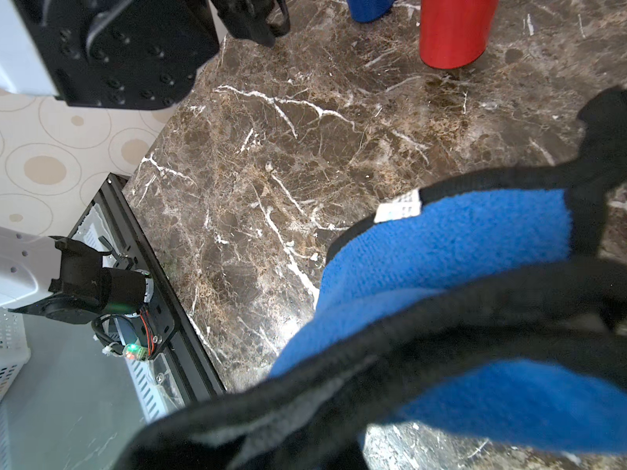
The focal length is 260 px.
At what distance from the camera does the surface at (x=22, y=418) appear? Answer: 50.2 cm
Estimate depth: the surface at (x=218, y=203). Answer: 41.5 cm
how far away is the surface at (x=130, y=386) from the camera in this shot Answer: 39.8 cm
